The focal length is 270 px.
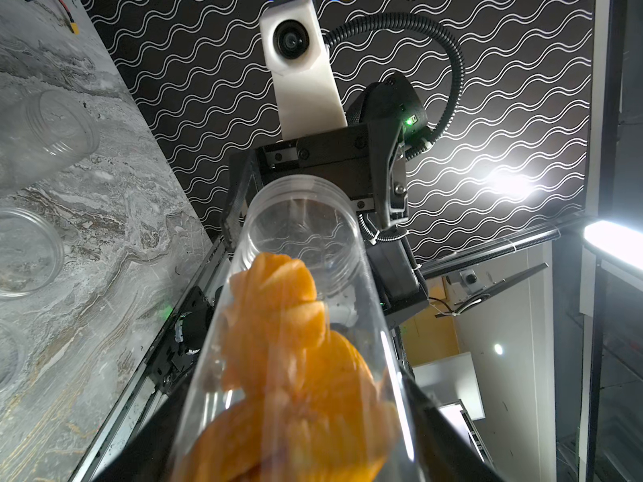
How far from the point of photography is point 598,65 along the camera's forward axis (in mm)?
592

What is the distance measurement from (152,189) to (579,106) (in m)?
0.93

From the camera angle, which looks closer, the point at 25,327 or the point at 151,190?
the point at 25,327

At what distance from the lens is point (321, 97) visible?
181mm

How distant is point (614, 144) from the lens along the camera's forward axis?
0.62m

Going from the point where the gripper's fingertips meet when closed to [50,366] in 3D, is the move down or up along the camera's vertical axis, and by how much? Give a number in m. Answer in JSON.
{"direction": "down", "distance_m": 0.082}

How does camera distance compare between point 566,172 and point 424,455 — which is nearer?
point 424,455

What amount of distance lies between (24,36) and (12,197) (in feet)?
0.81

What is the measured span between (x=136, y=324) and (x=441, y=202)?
692mm

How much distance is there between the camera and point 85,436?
291mm

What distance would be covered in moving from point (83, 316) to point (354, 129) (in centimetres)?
38.6

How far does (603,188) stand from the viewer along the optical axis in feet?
2.17

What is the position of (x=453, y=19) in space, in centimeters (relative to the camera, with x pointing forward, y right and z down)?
(54.9, 26.5, -41.8)

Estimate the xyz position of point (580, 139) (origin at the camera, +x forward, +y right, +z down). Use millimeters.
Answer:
(655, 584, -217)

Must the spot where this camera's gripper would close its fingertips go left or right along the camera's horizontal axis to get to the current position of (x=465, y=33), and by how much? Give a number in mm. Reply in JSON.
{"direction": "right", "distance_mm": 300}

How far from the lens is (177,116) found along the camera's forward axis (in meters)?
0.59

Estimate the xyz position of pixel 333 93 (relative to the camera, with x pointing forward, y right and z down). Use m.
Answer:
(0.181, 0.008, -0.094)

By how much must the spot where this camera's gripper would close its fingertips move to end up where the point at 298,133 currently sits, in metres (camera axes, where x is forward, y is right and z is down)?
(0.097, -0.009, -0.120)

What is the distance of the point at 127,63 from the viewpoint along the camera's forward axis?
54.7cm

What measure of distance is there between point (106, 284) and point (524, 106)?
33.87 inches

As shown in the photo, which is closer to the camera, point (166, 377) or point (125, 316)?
point (125, 316)

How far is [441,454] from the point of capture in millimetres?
69

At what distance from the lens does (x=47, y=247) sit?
29.7cm

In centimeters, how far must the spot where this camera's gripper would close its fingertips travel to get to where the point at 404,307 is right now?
34.7

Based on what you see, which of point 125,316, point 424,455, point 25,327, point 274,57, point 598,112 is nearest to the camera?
point 424,455

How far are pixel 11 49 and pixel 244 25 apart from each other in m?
0.38

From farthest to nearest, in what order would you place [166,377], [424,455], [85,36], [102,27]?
[102,27]
[85,36]
[166,377]
[424,455]
